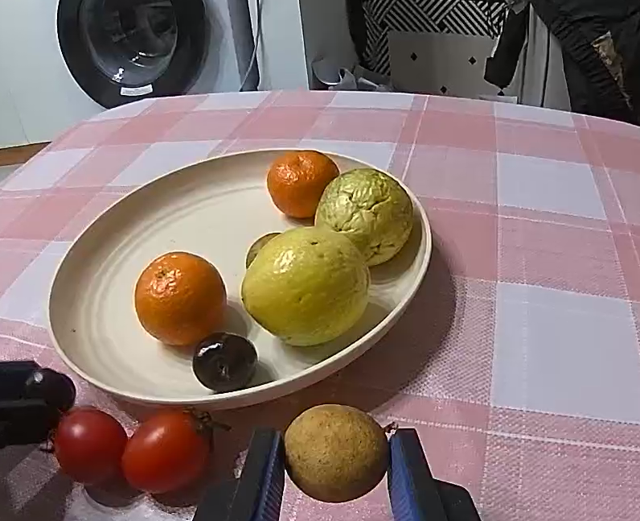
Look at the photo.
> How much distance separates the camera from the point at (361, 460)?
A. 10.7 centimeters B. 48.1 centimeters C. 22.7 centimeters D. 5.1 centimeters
A. 10.7 centimeters
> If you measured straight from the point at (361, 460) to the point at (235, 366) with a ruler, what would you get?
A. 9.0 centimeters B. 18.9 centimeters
A. 9.0 centimeters
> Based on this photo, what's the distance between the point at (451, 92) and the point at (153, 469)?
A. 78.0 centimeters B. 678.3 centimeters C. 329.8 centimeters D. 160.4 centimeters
D. 160.4 centimeters
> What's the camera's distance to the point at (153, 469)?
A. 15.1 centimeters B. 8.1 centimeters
A. 15.1 centimeters
